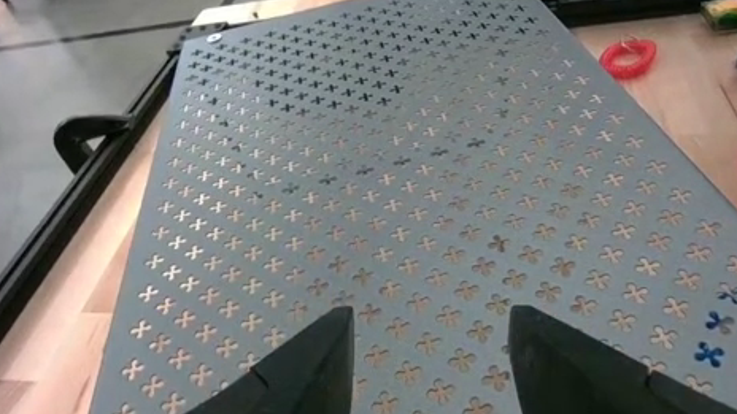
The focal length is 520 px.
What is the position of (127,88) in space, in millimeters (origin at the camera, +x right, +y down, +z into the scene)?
(-1240, -611, 2725)

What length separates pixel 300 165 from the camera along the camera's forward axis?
8.83 inches

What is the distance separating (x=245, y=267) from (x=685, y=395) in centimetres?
15.0

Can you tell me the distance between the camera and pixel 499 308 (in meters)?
0.153

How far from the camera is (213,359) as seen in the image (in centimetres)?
16.1

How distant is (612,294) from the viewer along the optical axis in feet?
0.486

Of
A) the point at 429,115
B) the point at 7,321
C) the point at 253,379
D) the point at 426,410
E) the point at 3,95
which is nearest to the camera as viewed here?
the point at 253,379

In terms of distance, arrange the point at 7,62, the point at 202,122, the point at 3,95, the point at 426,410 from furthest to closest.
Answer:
1. the point at 7,62
2. the point at 3,95
3. the point at 202,122
4. the point at 426,410

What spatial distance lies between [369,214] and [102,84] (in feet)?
9.941

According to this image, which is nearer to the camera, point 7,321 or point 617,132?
point 617,132

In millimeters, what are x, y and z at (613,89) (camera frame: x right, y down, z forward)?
(105, -50, 217)

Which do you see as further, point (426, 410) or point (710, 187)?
point (710, 187)

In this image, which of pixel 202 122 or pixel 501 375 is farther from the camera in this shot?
pixel 202 122

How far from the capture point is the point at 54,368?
0.346 metres

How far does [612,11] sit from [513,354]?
0.512m

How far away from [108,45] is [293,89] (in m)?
3.392

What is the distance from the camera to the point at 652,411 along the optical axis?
2.40 inches

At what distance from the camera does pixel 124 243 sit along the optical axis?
16.76 inches

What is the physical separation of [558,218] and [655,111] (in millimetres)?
295

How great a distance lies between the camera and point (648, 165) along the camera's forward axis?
0.182 meters

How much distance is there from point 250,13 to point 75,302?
0.462 metres

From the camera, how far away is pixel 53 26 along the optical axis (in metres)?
3.593

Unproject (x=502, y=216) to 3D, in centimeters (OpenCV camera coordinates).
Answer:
(4.7, 0.4, 17.9)
